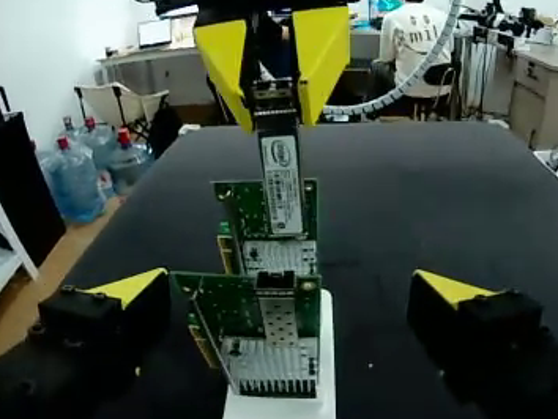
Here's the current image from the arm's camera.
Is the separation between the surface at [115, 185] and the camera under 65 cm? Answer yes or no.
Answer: No
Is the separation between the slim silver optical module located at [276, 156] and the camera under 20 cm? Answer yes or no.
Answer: Yes
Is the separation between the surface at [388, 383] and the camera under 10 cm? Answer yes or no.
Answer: No
